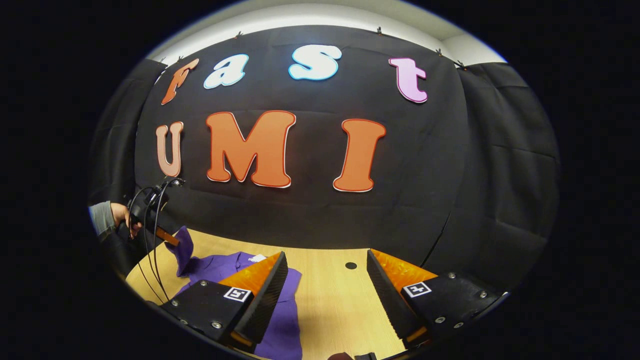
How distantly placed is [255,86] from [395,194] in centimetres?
72.9

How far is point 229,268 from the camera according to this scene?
0.48 metres

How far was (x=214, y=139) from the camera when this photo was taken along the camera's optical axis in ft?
1.58

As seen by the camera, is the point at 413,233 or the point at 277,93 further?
the point at 413,233

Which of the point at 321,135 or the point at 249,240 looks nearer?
the point at 321,135

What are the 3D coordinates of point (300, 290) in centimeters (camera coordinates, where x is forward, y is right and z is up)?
(46.3, -7.5, -43.2)

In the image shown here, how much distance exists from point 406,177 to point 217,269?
0.87 m

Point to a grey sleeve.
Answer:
[101,219]

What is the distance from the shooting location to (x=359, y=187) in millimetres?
598

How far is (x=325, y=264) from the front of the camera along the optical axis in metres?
0.65

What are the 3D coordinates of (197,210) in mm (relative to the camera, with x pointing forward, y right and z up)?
(604, -605, -143)

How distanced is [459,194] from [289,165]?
0.82m

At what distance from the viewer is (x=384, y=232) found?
0.69 m

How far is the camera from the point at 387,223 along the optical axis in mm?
674

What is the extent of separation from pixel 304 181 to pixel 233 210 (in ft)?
1.14

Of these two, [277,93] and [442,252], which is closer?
[277,93]

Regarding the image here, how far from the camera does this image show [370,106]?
0.49 meters

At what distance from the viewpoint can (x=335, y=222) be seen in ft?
2.17
